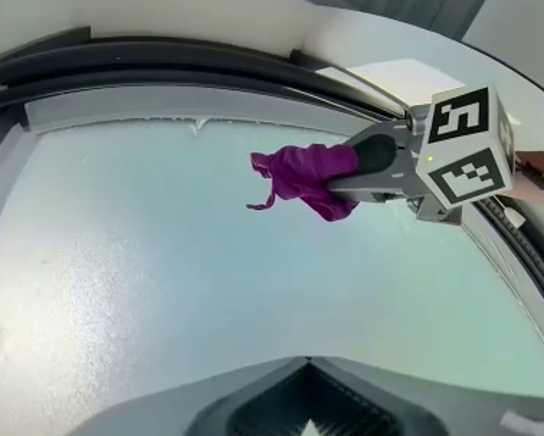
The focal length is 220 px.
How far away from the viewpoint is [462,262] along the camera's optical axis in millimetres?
287

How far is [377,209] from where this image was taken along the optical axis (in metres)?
0.307

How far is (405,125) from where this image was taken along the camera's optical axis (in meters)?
0.208

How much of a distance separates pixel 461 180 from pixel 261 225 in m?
0.185

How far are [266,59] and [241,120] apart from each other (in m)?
0.113

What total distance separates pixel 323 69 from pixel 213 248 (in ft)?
3.005

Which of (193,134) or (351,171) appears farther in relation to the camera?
(193,134)

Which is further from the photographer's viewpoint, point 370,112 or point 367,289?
point 370,112

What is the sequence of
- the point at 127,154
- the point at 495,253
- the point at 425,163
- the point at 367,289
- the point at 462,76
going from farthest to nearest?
the point at 462,76
the point at 495,253
the point at 127,154
the point at 367,289
the point at 425,163

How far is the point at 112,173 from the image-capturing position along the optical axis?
0.217 m

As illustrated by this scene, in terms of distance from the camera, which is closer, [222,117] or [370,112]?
[222,117]

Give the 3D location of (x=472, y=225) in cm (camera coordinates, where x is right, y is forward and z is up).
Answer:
(44.0, 35.9, -0.1)

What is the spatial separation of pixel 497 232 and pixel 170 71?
0.647 m

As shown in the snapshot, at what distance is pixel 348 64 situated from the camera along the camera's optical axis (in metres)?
0.728

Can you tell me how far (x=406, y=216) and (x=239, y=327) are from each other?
1.046ft

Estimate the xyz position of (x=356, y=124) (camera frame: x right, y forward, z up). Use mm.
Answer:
(198, 493, 235)

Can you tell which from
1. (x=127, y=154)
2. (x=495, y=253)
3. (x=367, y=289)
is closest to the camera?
(x=367, y=289)

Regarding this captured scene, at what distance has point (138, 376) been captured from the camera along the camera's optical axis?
0.120 m

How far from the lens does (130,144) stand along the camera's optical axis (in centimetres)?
26.1

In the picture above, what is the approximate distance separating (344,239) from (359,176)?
0.242 feet

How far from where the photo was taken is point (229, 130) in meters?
0.349

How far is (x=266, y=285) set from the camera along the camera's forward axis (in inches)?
6.88

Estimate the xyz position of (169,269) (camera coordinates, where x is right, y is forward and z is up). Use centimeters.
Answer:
(-8.1, 16.2, -3.8)
